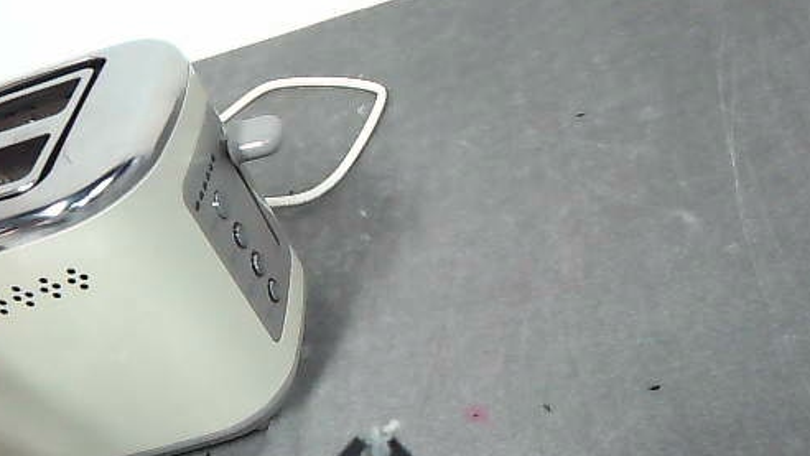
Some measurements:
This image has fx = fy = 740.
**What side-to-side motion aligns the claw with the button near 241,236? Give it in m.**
Close to 0.074m to the left.

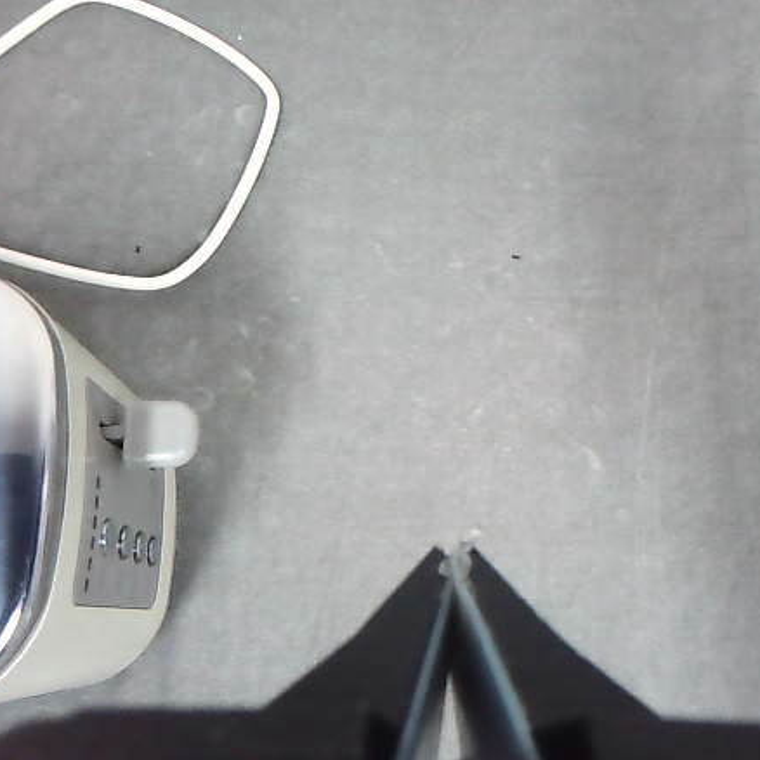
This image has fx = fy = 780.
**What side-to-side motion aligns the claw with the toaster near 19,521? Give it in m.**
Close to 0.141m to the left.

